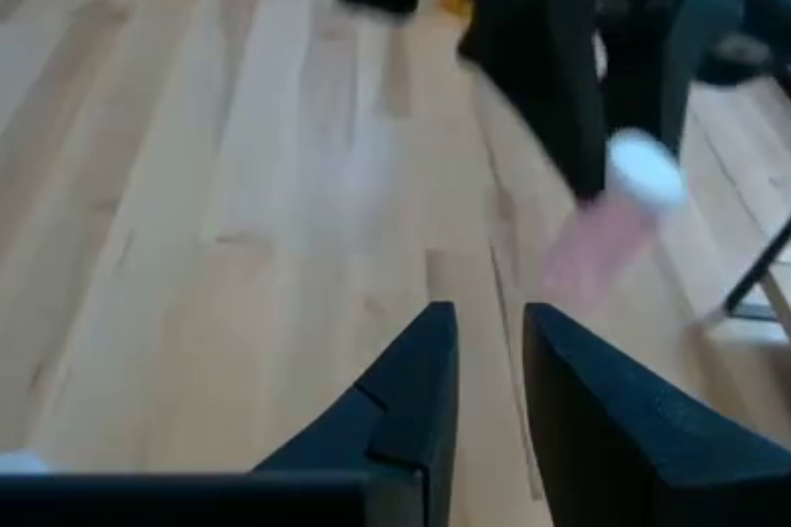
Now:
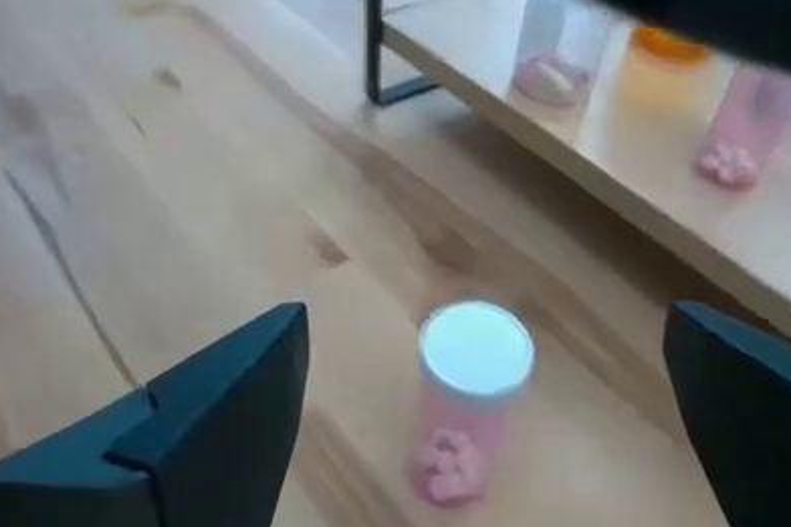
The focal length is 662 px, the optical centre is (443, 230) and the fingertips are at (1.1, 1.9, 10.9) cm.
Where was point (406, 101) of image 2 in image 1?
[748, 321]
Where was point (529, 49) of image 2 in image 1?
out of view
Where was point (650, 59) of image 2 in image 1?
out of view
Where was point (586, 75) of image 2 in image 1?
out of view
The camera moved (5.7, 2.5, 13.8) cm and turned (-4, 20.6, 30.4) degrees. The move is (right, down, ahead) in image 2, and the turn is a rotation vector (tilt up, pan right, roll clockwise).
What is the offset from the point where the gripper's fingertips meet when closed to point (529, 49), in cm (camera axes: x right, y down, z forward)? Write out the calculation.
Same point in image 1: out of view, so can't triangulate
Depth ≈ 25.9 cm
Right of the camera = (x − centre x) × depth / focal length = (529 − 443) × 25.9 / 662 = 3.4 cm
Down from the camera = (y − centre y) × depth / focal length = (49 − 230) × 25.9 / 662 = -7.1 cm
Offset = (right, down, depth) − fingertips = (3.4, -7.1, 25.9) − (1.1, 1.9, 10.9) = (2.3, -9.0, 15.0) cm
Between the fingers? no
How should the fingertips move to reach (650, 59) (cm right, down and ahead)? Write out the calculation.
Same point in image 1: out of view, so can't triangulate
Depth ≈ 30.2 cm
Right of the camera = (x − centre x) × depth / focal length = (650 − 443) × 30.2 / 662 = 9.4 cm
Down from the camera = (y − centre y) × depth / focal length = (59 − 230) × 30.2 / 662 = -7.8 cm
Offset = (right, down, depth) − fingertips = (9.4, -7.8, 30.2) − (1.1, 1.9, 10.9) = (8.3, -9.7, 19.3) cm
Between the fingers? no
